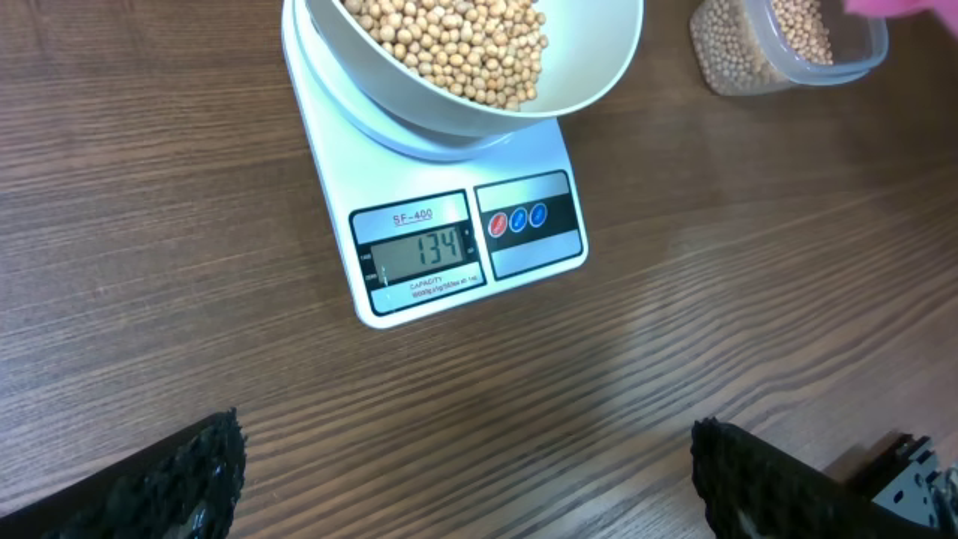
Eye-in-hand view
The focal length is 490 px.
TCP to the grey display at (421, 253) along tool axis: 17 cm.
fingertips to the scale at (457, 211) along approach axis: 19 cm.
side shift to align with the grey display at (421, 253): Left by 3 cm.
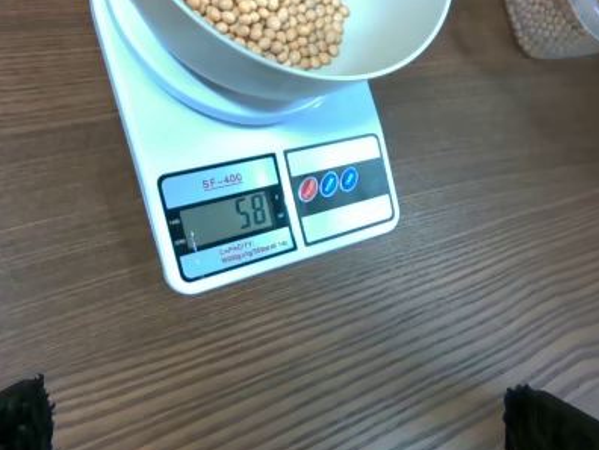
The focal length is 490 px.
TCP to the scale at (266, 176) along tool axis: 19 cm.
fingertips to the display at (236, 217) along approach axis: 17 cm.
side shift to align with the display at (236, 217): Left by 3 cm.
